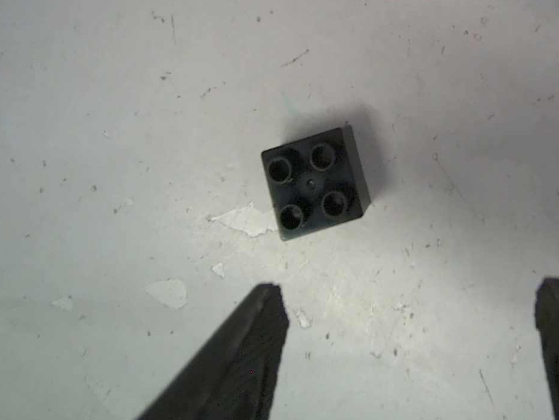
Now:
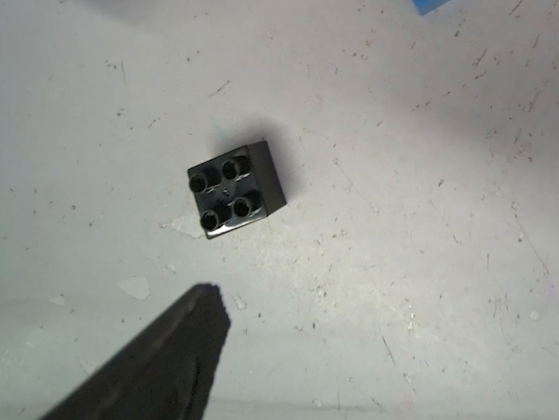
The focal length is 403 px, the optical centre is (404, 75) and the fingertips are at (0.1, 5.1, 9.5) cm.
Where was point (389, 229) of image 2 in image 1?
[496, 242]
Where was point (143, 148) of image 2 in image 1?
[192, 122]
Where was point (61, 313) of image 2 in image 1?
[67, 319]
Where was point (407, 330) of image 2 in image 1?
[511, 363]
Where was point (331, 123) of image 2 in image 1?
[432, 111]
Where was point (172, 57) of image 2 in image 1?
[238, 15]
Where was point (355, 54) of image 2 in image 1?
[467, 32]
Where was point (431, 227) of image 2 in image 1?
[546, 243]
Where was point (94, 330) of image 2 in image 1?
[110, 343]
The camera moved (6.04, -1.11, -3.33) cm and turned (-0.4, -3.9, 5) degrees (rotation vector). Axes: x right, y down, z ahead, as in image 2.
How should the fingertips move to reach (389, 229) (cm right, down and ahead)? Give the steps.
Same point in image 1: (496, 242)
Lens distortion: small
Corrected for the turn = (496, 242) rotated by (0.4, 3.9, -5) degrees = (539, 232)
Disparity in x = 539 − 389 = 150 px
Pixels from centre = 539 − 404 = 135 px
Depth = (focal length × move right − pixels from centre × move ahead) ÷ disparity = (403 × 6.04 − 135 × (-3.33)) ÷ 150 = (2434.12 − (-449.55)) ÷ 150 = 2883.67 ÷ 150 = 19.2 cm
Right of the camera ≈ -0.7 cm
Down from the camera ≈ 6.8 cm
From the fingertips = (right, down, depth) − fingertips = (-0.7, 6.8, 19.2) − (0.1, 5.1, 9.5) = (-0.8, 1.7, 9.7) cm
Between the fingers? no
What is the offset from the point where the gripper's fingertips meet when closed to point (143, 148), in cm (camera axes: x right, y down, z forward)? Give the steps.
Same point in image 1: (192, 122)
Lens distortion: small
Corrected for the turn = (192, 122) rotated by (0.4, 3.9, -5) degrees = (231, 134)
Disparity in x = 231 − 143 = 88 px
Pixels from centre = 231 − 404 = -173 px
Depth = (focal length × move right − pixels from centre × move ahead) ÷ disparity = (403 × 6.04 − (-173) × (-3.33)) ÷ 88 = (2434.12 − 576.09) ÷ 88 = 1858.03 ÷ 88 = 21.1 cm
Right of the camera ≈ -13.7 cm
Down from the camera ≈ 3.6 cm
From the fingertips = (right, down, depth) − fingertips = (-13.7, 3.6, 21.1) − (0.1, 5.1, 9.5) = (-13.8, -1.5, 11.6) cm
Between the fingers? no
